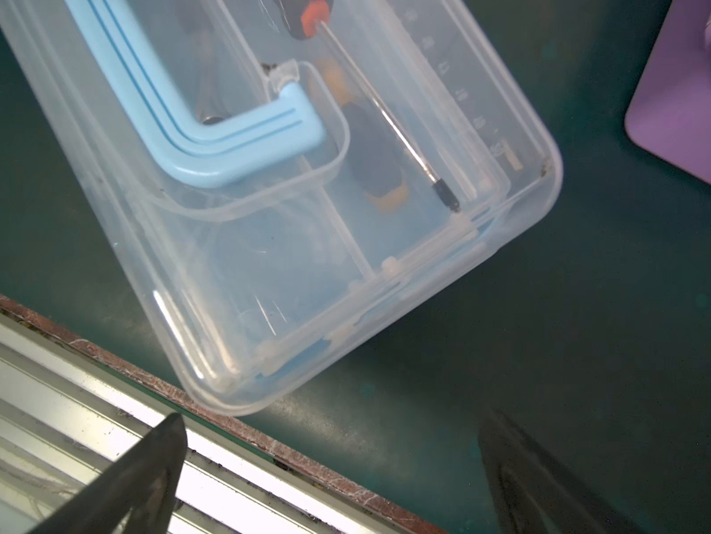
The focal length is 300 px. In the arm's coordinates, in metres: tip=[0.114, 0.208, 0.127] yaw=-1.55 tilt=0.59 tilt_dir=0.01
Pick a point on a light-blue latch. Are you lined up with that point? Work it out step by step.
Light-blue latch: at (207, 156)
Spot straight below the gripper: (323, 364)
Offset right in the image: about -0.043 m
Offset up in the image: about 0.088 m
Image right, in the arm's axes = (cos(yaw), sin(yaw)) = (cos(-1.55), sin(-1.55)) = (0.021, -1.000)
Image up, in the arm's axes = (-sin(yaw), cos(yaw)) = (1.000, 0.021)
Move = offset right * image right + offset up * image up = -0.043 * (0.021, -1.000) + 0.088 * (1.000, 0.021) = (0.087, 0.045) m
Goal = tip + move = (0.114, 0.208) + (0.087, 0.045) = (0.201, 0.253) m
Distance to move = sqrt(0.087^2 + 0.045^2) = 0.098 m
Lined up (within 0.02 m)? 0.098 >= 0.02, so no
